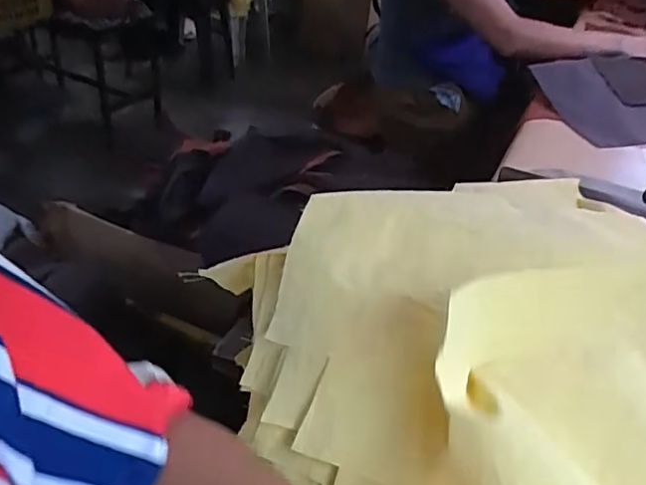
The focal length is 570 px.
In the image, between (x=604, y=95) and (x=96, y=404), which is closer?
(x=96, y=404)

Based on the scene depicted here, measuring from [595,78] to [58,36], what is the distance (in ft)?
7.36

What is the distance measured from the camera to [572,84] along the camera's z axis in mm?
898

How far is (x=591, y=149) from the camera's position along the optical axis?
778mm

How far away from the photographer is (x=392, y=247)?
377 millimetres

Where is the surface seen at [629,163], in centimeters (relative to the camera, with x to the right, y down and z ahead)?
(42.6, -10.9, 76.9)

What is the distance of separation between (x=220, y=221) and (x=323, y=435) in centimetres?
77.8

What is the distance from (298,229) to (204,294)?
77.7 centimetres

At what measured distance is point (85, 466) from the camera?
23.2 cm

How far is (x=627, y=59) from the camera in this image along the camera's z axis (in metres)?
1.01

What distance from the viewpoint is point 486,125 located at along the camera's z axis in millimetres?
1252

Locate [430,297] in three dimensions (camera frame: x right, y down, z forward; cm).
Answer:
(6.6, 3.3, 34.6)

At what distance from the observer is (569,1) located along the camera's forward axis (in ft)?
4.67

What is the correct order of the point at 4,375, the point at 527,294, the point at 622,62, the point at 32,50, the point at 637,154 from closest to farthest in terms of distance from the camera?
1. the point at 4,375
2. the point at 527,294
3. the point at 637,154
4. the point at 622,62
5. the point at 32,50

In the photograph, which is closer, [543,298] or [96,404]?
[96,404]

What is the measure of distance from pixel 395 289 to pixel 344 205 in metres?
0.07

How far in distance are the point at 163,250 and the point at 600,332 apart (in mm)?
959

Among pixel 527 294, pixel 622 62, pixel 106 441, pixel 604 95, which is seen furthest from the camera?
pixel 622 62

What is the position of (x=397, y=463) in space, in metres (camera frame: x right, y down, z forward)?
(0.037, 0.110, 0.282)

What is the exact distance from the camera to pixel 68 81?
2.53m

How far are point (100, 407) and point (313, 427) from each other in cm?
12.2

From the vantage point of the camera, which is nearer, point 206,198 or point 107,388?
point 107,388

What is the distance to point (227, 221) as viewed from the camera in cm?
104.8
